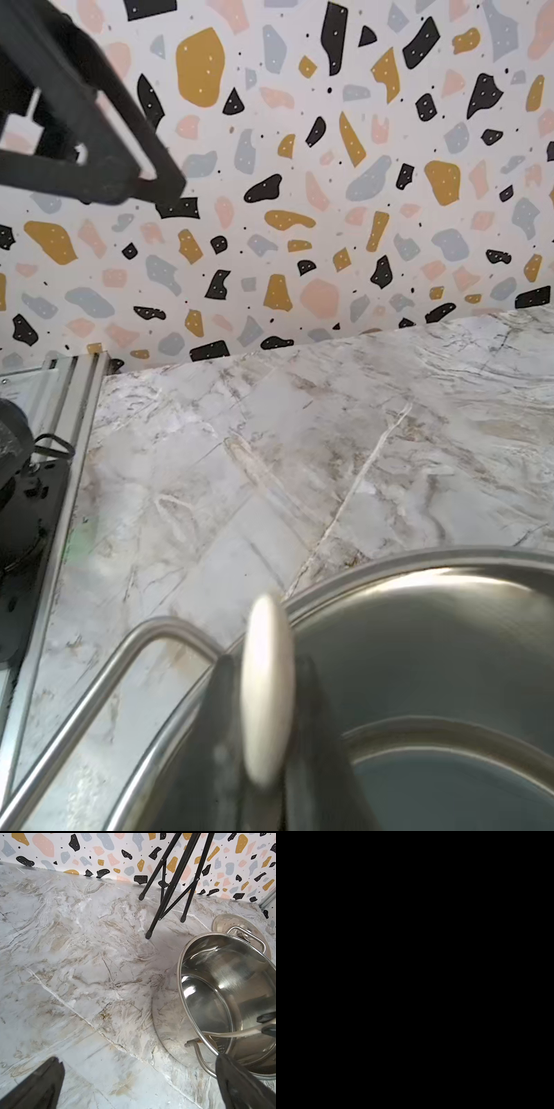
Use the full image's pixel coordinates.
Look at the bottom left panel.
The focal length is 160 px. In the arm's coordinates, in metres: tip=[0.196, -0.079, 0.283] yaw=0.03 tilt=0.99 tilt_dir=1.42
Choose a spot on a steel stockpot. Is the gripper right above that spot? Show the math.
Steel stockpot: at (221, 974)
Going straight down, the gripper lands at: (105, 1065)
Error right in the image ~ 0.293 m
Error up in the image ~ 0.208 m
Image right, in the arm's axes = (cos(yaw), sin(yaw)) = (cos(0.03), sin(0.03)) = (1.000, 0.030)
Image up, in the arm's axes = (-sin(yaw), cos(yaw)) = (-0.030, 1.000)
Move = error right * image right + error up * image up = 0.293 * (1.000, 0.030) + 0.208 * (-0.030, 1.000) = (0.287, 0.217) m
Target = tip + move = (0.196, -0.079) + (0.287, 0.217) = (0.483, 0.138) m
Length of the move = sqrt(0.287**2 + 0.217**2) = 0.360 m
Lined up (within 0.02 m)? 0.360 >= 0.02, so no
